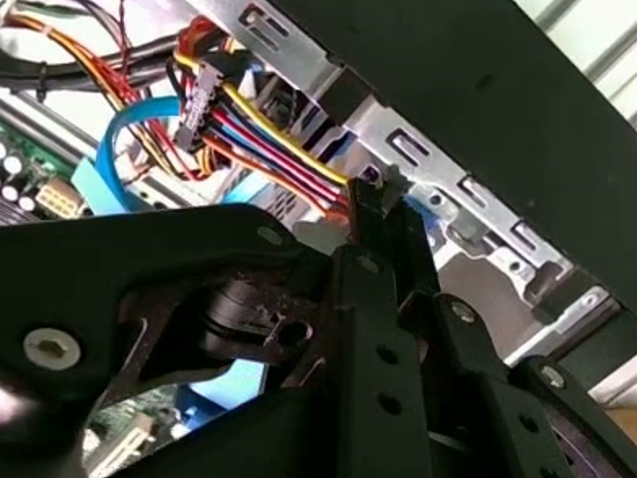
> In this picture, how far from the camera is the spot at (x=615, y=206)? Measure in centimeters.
17.5 centimeters
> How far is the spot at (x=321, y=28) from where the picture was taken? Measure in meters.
0.149 meters
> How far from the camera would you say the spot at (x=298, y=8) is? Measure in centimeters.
14.7 centimeters
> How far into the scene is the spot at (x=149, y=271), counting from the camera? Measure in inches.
3.5 inches
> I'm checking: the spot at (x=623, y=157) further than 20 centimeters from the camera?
No
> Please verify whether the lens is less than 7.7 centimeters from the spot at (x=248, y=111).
No
